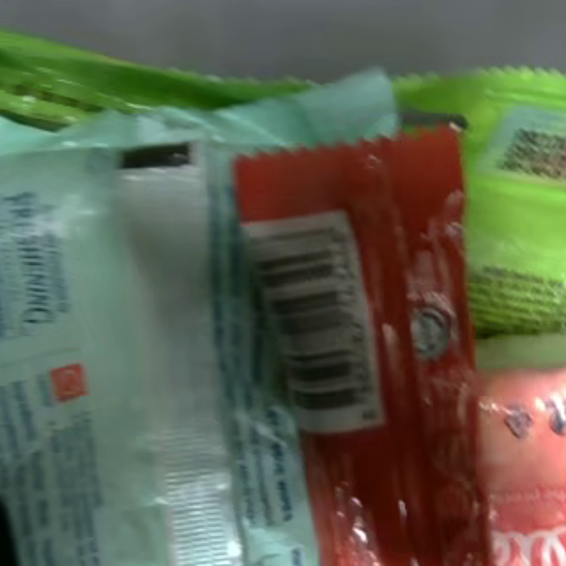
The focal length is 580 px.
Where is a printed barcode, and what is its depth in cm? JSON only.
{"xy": [303, 248], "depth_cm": 7.9}
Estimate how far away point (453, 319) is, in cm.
8.3
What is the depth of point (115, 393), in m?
0.086
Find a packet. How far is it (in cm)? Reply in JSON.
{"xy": [351, 209], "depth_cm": 7.8}
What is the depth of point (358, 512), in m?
0.087
